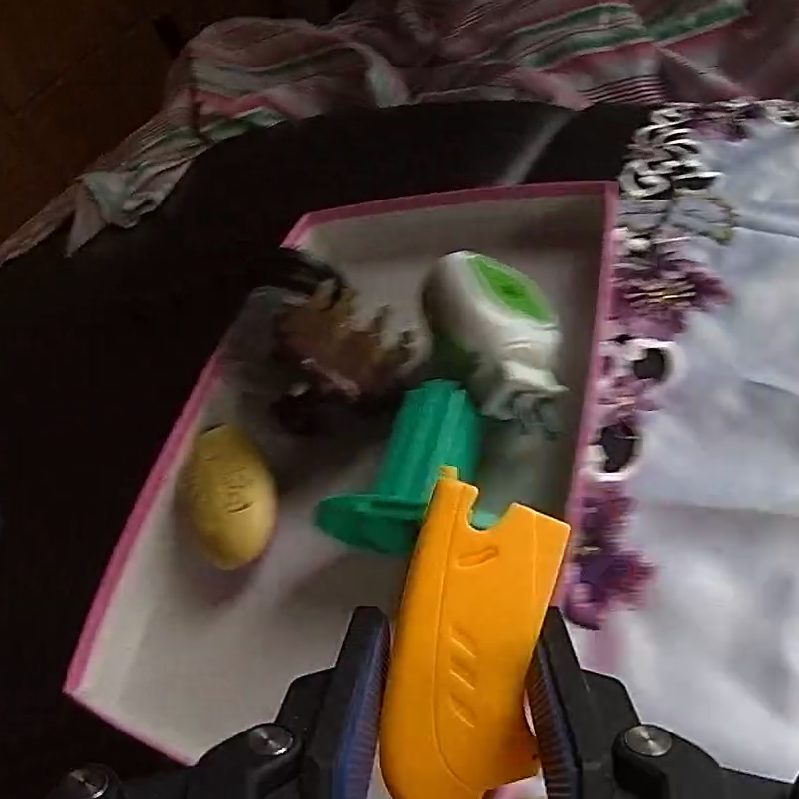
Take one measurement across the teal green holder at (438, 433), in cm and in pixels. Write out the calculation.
True span ≈ 6.8 cm
Opposite edges: (352, 545), (470, 399)
Span in pixels = √((470 − 352)² + (545 − 399)²) = 188 px
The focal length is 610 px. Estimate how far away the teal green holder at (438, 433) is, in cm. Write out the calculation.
Distance from the camera = focal length × true span ÷ span in pixels = 610 × 6.8 ÷ 188 = 22.1 cm
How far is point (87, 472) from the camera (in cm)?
33.9
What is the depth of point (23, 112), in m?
0.756
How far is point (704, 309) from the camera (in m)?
0.261
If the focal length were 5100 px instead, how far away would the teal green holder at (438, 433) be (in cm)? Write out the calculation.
Distance from the camera = focal length × true span ÷ span in pixels = 5100 × 6.8 ÷ 188 = 184.5 cm
